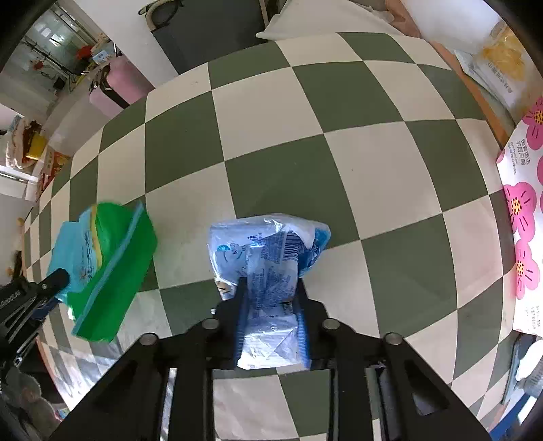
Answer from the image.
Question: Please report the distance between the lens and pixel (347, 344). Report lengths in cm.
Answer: 6.3

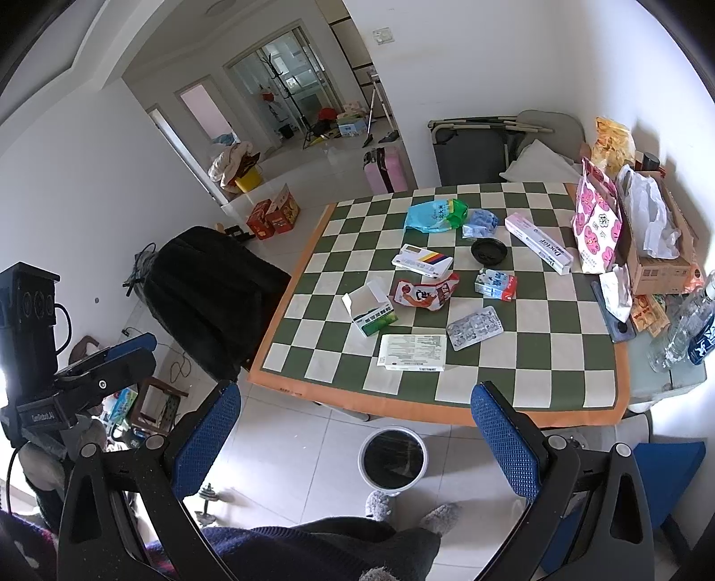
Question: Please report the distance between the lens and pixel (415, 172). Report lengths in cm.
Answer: 155.9

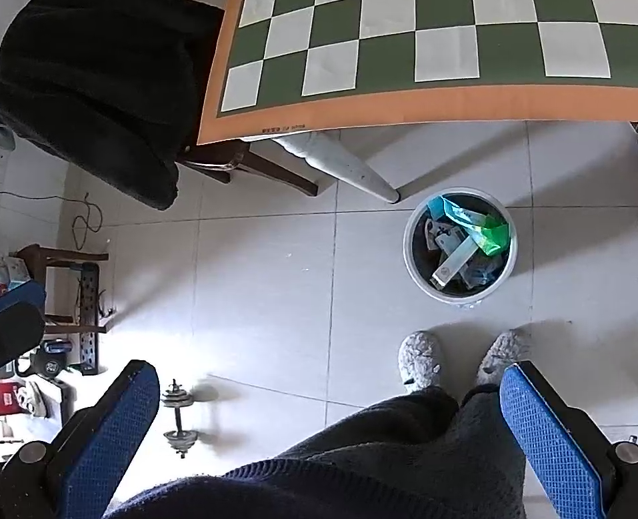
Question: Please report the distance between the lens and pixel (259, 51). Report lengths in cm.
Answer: 55.6

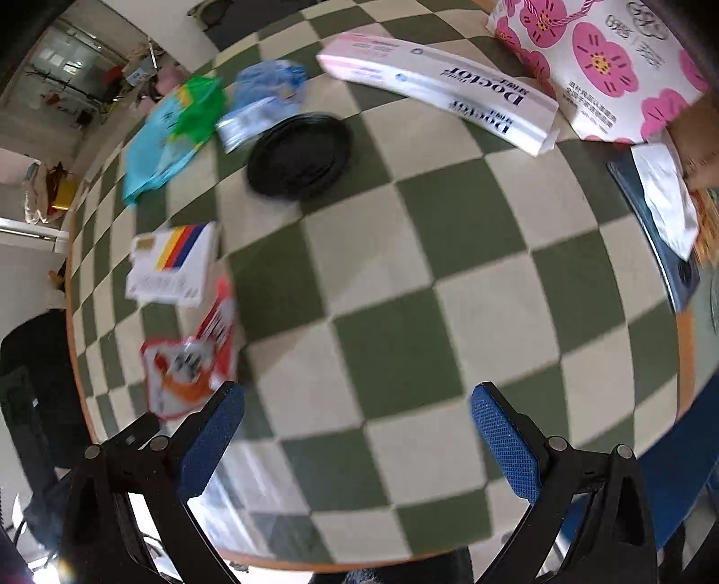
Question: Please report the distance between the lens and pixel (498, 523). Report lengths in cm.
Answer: 16.0

